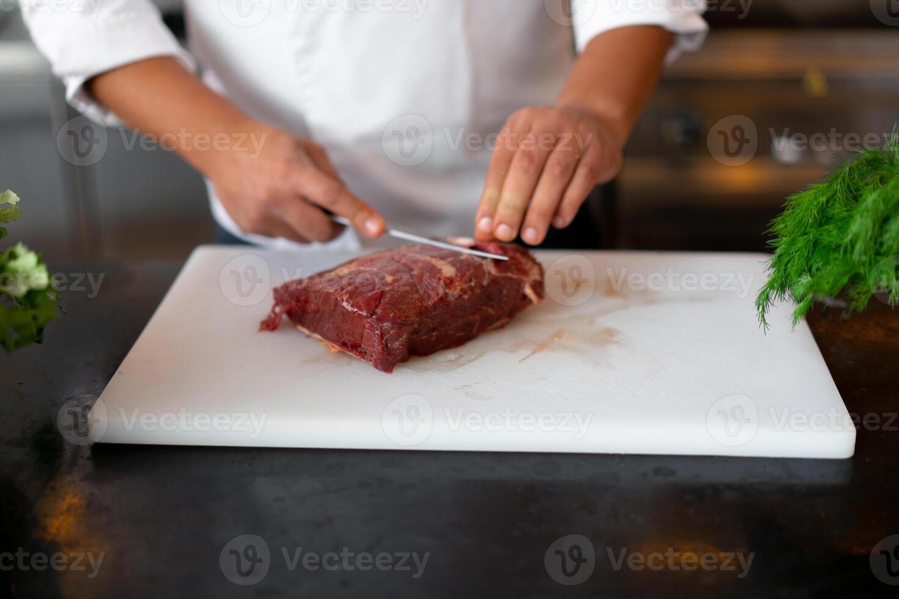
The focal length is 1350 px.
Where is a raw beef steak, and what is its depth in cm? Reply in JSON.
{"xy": [408, 299], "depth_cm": 95.8}
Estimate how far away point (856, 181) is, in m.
0.887
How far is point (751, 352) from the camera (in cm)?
96.1
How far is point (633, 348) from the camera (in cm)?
96.7
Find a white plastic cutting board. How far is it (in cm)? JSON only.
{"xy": [500, 381], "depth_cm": 92.8}
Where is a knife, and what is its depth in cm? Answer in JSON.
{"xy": [424, 240], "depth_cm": 104.7}
